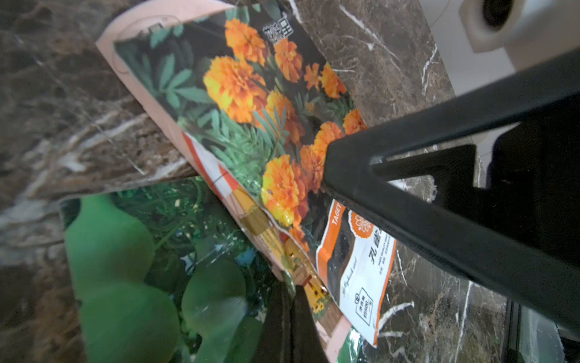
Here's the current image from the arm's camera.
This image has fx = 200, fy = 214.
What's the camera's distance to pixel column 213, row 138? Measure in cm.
Roughly 8.5cm.

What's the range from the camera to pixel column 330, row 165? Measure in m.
Roughly 0.070m.

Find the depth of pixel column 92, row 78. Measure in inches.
Roughly 3.0in.

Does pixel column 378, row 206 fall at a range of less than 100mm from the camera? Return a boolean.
True

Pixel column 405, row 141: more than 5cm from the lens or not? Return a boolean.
True

